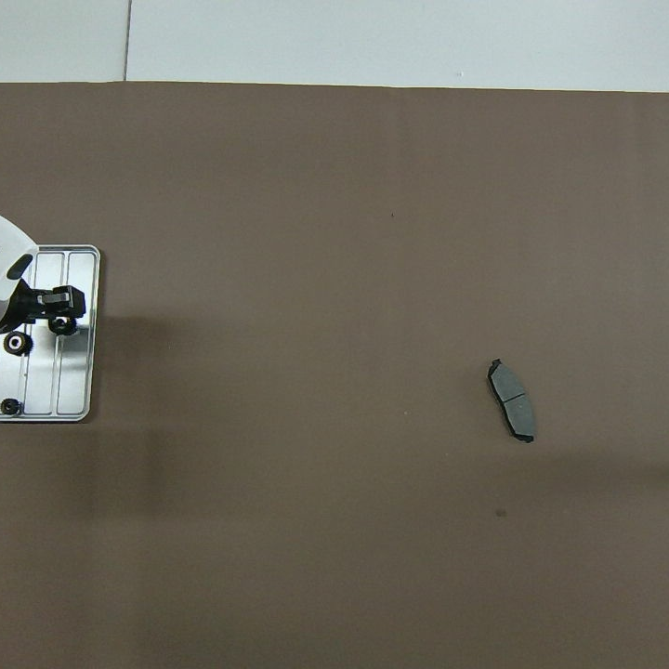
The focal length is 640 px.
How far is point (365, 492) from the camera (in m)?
0.853
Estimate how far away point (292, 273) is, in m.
0.890
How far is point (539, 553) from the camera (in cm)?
84.7
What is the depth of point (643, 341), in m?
0.886
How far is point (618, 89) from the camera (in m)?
0.936
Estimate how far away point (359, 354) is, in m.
0.879
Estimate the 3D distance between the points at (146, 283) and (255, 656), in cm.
51.8
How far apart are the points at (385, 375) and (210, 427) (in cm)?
24.6
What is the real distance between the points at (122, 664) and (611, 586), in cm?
64.5
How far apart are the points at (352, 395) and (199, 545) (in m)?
0.283
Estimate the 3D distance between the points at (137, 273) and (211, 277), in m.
0.101
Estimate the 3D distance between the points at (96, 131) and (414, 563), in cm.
75.8
